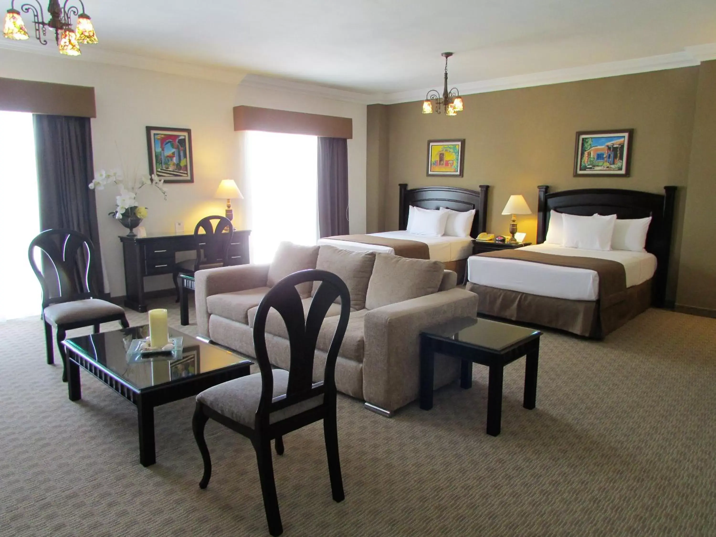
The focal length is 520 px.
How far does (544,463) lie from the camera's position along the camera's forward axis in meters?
2.49

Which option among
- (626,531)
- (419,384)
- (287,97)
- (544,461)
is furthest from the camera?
(287,97)

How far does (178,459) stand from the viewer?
2514 mm

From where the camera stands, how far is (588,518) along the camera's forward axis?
2090 mm

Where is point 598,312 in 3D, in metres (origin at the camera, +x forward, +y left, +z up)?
(4.31, -1.98, -0.36)

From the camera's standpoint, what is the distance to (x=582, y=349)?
4191mm

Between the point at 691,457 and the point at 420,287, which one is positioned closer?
the point at 691,457

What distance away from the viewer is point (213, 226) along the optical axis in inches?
244

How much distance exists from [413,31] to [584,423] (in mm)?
3345

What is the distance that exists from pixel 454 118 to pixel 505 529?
19.6 feet

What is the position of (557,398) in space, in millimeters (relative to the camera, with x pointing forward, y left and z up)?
(3248, -1242, -808)

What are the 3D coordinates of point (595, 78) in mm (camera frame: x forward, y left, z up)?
(5793, -2637, 2102)

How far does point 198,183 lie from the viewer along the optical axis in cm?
616

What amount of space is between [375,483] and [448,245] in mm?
4328

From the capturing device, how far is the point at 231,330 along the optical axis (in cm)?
390

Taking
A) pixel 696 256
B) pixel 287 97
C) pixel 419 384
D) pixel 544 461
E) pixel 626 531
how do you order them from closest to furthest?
pixel 626 531, pixel 544 461, pixel 419 384, pixel 696 256, pixel 287 97

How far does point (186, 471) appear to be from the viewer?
2.42 metres

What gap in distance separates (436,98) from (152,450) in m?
4.94

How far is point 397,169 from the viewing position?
7879 mm

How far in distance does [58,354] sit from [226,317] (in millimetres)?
1311

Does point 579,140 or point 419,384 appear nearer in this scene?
point 419,384

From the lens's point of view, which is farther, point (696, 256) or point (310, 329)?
point (696, 256)

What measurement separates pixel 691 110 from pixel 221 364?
5205 mm
